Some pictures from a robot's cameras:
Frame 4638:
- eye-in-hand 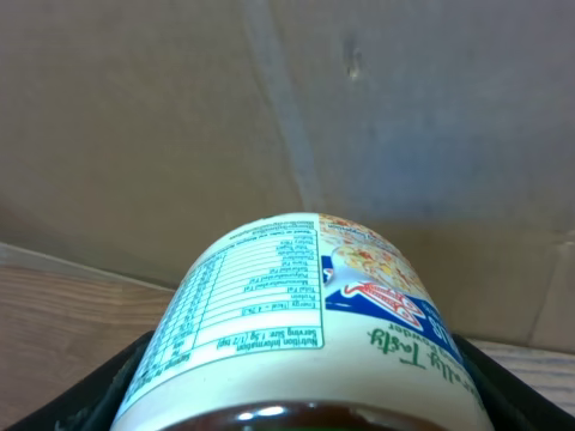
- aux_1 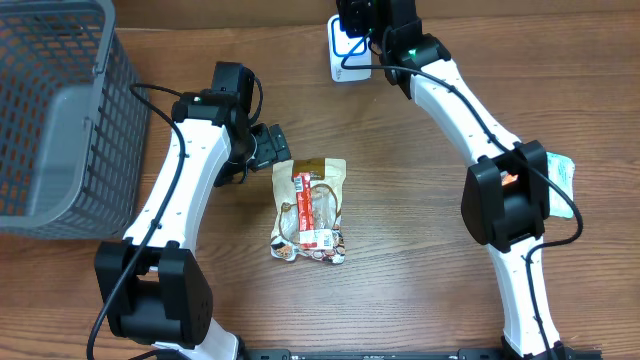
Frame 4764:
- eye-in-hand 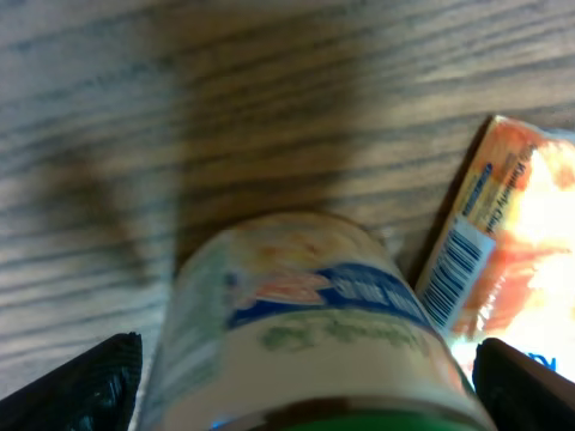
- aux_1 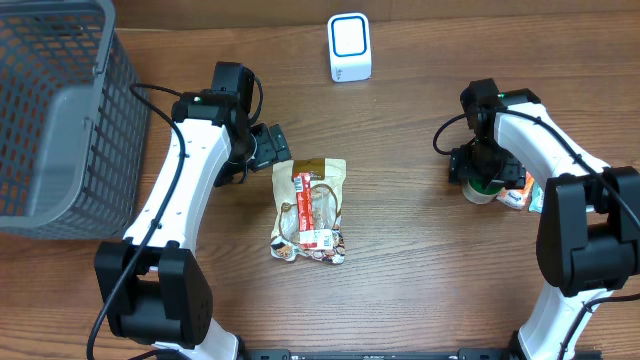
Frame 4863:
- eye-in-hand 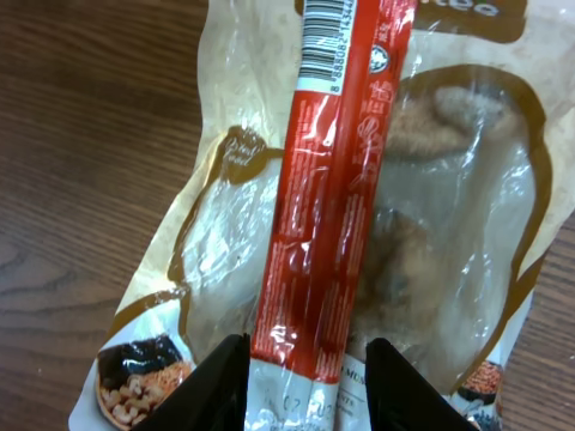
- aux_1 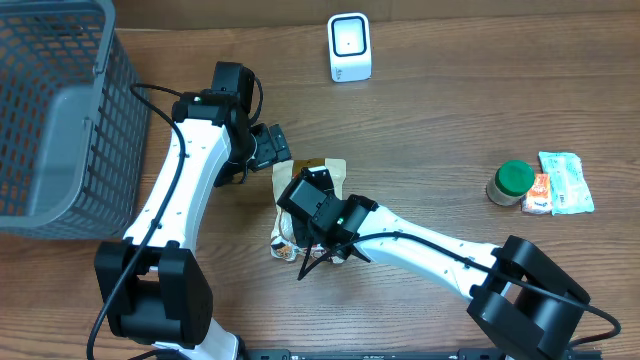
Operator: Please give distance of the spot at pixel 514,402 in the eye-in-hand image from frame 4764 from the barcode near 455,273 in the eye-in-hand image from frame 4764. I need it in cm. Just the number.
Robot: 3.4
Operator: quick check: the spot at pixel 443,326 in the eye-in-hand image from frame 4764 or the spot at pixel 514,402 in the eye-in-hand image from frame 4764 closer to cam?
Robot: spot at pixel 514,402 in the eye-in-hand image from frame 4764
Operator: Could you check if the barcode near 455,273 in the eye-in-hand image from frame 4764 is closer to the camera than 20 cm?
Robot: Yes.
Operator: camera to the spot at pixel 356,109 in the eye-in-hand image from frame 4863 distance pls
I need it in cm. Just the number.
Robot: 11.1
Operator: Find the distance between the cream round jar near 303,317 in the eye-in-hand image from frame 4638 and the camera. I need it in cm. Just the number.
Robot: 6.6
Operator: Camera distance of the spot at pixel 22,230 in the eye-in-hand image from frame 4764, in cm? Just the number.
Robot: 9.8
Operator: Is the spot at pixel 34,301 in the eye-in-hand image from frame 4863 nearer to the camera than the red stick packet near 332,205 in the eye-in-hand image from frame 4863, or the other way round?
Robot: red stick packet near 332,205 in the eye-in-hand image from frame 4863
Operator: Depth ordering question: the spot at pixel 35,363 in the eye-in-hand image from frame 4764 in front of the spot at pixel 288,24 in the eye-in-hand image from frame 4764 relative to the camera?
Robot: No.
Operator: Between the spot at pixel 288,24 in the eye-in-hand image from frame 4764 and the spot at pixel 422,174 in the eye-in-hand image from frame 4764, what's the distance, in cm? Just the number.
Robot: 5.1
